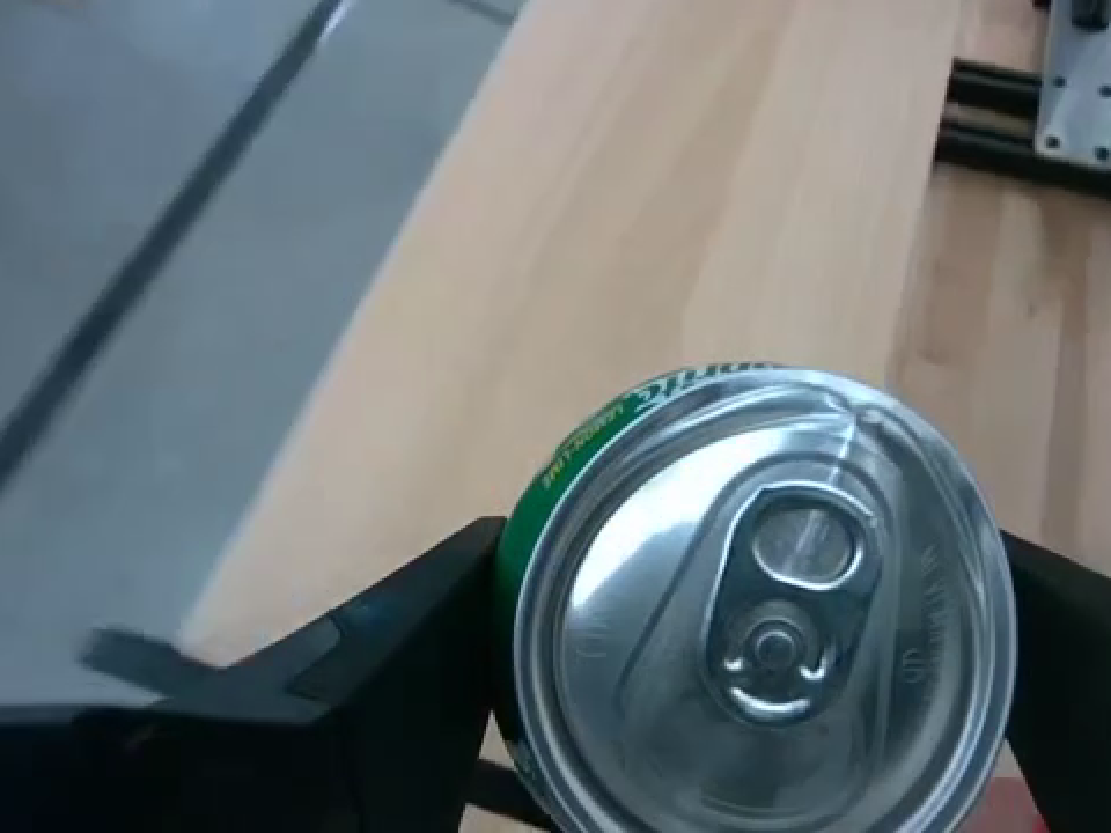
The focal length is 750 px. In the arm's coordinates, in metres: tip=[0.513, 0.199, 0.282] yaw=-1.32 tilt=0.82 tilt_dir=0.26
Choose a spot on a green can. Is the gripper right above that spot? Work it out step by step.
Green can: at (760, 607)
Going straight down, the gripper lands at: (738, 554)
Error right in the picture ≈ 0.000 m
Error up in the picture ≈ -0.016 m
Picture right, in the arm's axes = (cos(yaw), sin(yaw)) = (cos(-1.32), sin(-1.32)) = (0.248, -0.969)
Picture up, in the arm's axes = (-sin(yaw), cos(yaw)) = (0.969, 0.248)
Move = error right × picture right + error up × picture up = 0.000 × (0.248, -0.969) + (-0.016) × (0.969, 0.248) = (-0.016, -0.004) m
Goal = tip + move = (0.513, 0.199) + (-0.016, -0.004) = (0.497, 0.195) m
Distance to move = √((-0.016)² + (-0.004)²) = 0.016 m
Lined up (within 0.02 m)? 0.016 < 0.02, so yes
